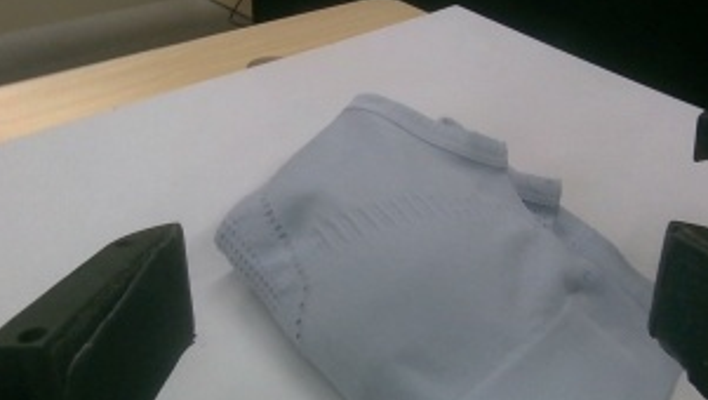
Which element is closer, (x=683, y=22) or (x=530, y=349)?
(x=530, y=349)

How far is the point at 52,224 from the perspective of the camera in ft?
0.820

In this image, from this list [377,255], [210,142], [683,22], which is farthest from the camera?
[683,22]

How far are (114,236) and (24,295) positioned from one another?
4.5 centimetres

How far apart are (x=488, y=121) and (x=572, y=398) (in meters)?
0.238

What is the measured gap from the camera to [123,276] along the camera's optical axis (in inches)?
2.94

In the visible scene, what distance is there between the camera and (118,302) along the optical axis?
7.2 centimetres

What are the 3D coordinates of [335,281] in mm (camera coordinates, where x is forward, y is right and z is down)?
(193, -7, 31)

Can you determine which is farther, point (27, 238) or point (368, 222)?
point (27, 238)

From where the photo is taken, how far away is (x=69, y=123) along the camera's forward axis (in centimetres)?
31.1

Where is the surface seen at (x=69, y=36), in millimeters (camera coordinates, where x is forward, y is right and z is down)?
(1708, -936, -538)

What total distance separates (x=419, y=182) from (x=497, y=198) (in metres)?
0.043

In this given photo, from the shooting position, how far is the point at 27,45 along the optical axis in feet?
5.328

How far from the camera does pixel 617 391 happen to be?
7.78 inches

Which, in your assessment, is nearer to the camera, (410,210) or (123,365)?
(123,365)

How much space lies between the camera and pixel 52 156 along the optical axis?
28.8 cm

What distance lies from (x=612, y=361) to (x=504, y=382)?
0.060 m

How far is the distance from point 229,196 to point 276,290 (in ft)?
0.309

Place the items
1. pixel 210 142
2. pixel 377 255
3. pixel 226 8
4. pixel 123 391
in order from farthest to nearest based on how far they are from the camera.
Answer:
1. pixel 226 8
2. pixel 210 142
3. pixel 377 255
4. pixel 123 391

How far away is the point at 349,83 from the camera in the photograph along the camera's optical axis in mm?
397

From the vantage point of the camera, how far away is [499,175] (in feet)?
0.829

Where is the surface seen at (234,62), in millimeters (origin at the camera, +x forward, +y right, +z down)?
(442, -102, -118)

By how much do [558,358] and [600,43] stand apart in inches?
31.70
